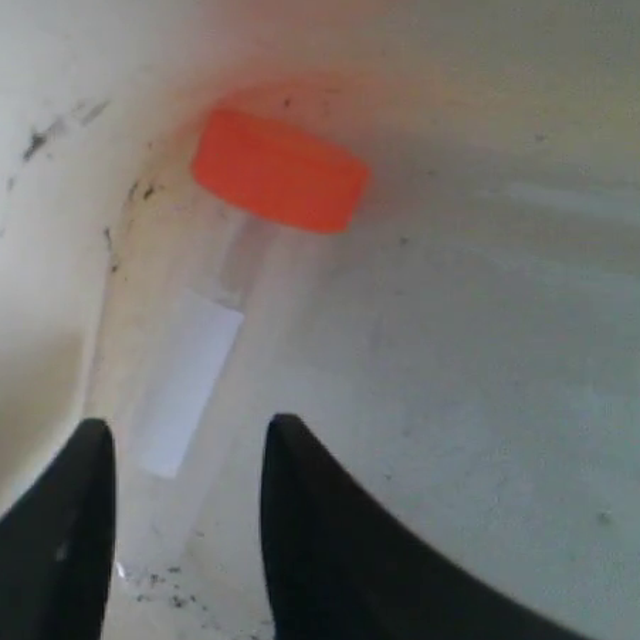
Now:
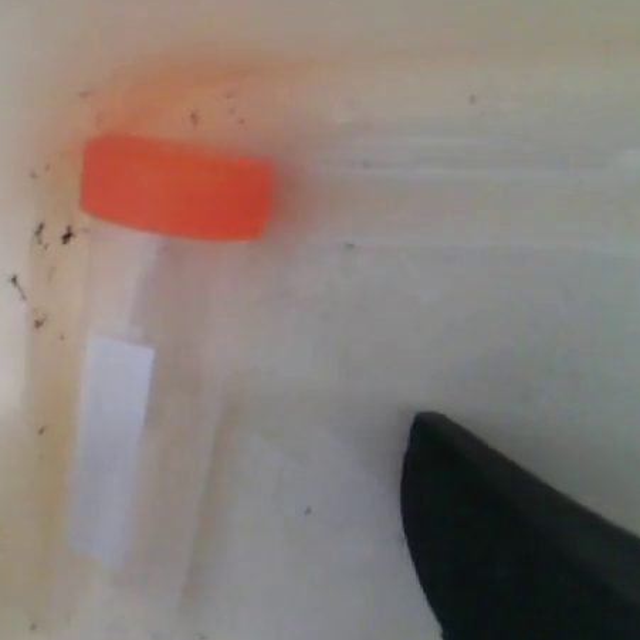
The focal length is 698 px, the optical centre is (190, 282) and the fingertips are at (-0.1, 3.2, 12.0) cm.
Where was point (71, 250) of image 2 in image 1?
[150, 205]
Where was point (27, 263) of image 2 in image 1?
[118, 217]
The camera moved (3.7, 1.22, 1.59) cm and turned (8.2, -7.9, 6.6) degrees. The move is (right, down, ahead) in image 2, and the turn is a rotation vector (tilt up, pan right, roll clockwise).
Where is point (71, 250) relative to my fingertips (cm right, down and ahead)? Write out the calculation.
In image 1: (150, 205)
Lens distortion: small
Without the rotation = (150, 205) rotated by (-8.2, 7.9, -6.6) degrees = (244, 305)
Disparity in x = 244 − 71 = 173 px
Pixels from centre = 244 − 190 = 54 px
Depth = (focal length × move right − pixels from centre × move ahead) ÷ disparity = (698 × 3.7 − 54 × 1.59) ÷ 173 = (2582.6 − 85.86) ÷ 173 = 2496.74 ÷ 173 = 14.4 cm
Right of the camera = (x − centre x) × depth ÷ focal length = (71 − 190) × 14.4 ÷ 698 = -2.5 cm
Down from the camera = (y − centre y) × depth ÷ focal length = (250 − 282) × 14.4 ÷ 698 = -0.7 cm
Offset = (right, down, depth) − fingertips = (-2.5, -0.7, 14.4) − (-0.1, 3.2, 12.0) = (-2.4, -3.9, 2.4) cm
Is that point where the fingertips would close? no
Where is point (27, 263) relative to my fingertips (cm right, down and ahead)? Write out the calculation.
In image 1: (118, 217)
Lens distortion: small
Without the rotation = (118, 217) rotated by (-8.2, 7.9, -6.6) degrees = (213, 320)
Disparity in x = 213 − 27 = 186 px
Pixels from centre = 213 − 190 = 23 px
Depth = (focal length × move right − pixels from centre × move ahead) ÷ disparity = (698 × 3.7 − 23 × 1.59) ÷ 186 = (2582.6 − 36.57) ÷ 186 = 2546.03 ÷ 186 = 13.7 cm
Right of the camera = (x − centre x) × depth ÷ focal length = (27 − 190) × 13.7 ÷ 698 = -3.2 cm
Down from the camera = (y − centre y) × depth ÷ focal length = (263 − 282) × 13.7 ÷ 698 = -0.4 cm
Offset = (right, down, depth) − fingertips = (-3.2, -0.4, 13.7) − (-0.1, 3.2, 12.0) = (-3.1, -3.6, 1.7) cm
Is that point where the fingertips would close? no
